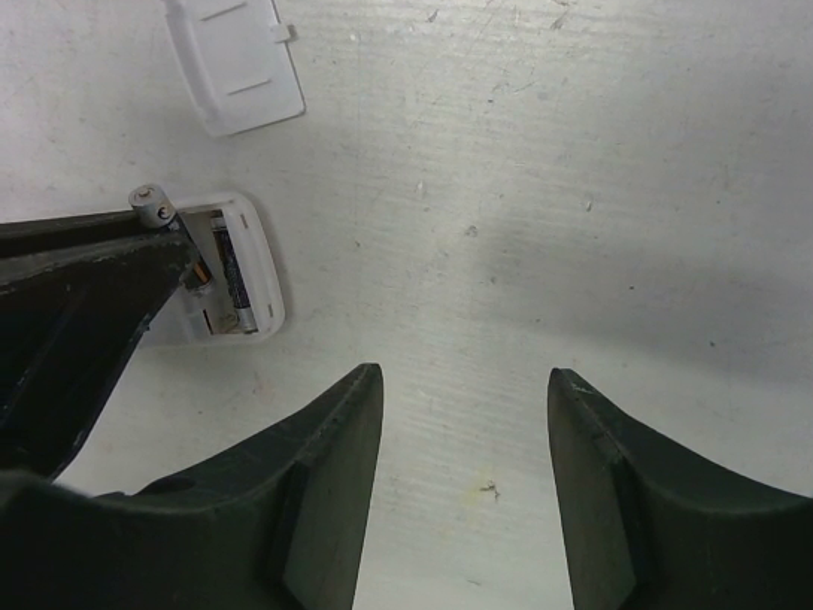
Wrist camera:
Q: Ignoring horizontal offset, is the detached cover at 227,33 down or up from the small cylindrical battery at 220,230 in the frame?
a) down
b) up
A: b)
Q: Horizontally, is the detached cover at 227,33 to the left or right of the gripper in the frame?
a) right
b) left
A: b)
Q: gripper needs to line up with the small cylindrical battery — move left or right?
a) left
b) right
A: a)
